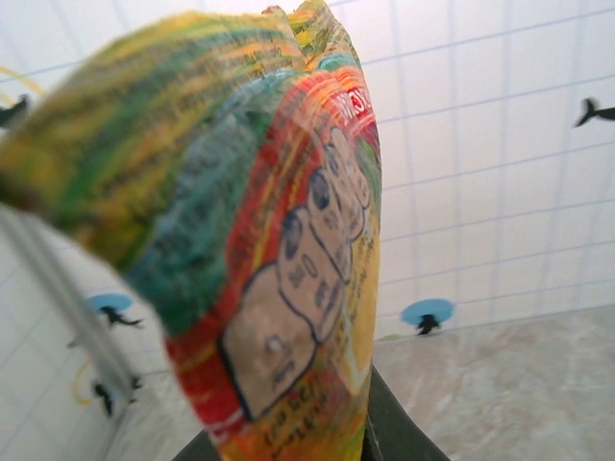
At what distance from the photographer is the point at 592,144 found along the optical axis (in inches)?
19.45

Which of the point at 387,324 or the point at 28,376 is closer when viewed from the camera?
the point at 28,376

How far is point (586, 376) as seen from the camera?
1.706 ft

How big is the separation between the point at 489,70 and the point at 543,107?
8.9 cm

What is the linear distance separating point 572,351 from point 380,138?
1.410 feet

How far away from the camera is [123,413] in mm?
648

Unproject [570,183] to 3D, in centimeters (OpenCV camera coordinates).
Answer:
(37.0, -6.8, 52.2)

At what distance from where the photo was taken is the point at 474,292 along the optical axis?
0.622 metres

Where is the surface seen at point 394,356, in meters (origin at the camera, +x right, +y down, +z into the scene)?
(0.145, 0.204, 0.617)

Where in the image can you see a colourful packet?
(260, 241)

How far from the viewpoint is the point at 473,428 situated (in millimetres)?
492

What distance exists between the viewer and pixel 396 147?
49.7cm

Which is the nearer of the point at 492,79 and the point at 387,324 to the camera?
the point at 492,79

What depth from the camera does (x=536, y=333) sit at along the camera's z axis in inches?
23.44

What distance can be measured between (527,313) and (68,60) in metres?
0.773

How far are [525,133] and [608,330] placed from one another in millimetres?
343

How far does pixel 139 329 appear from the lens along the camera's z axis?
661 millimetres

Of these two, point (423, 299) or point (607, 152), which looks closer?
point (607, 152)
